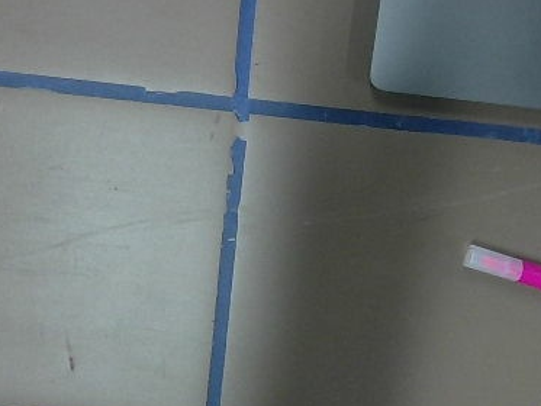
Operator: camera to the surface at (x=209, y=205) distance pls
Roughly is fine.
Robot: Maybe 18 inches.
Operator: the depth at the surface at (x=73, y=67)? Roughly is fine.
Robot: The depth is 17 inches.
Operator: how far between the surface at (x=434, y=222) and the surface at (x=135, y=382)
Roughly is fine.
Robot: Estimated: 9 inches.
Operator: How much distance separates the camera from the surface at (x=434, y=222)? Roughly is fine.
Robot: Somewhere near 18 inches.
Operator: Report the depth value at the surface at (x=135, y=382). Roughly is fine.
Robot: Its depth is about 19 inches.
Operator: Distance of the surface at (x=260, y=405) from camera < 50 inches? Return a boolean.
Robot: True
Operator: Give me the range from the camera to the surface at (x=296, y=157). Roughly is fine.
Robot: I'd say 18 inches.
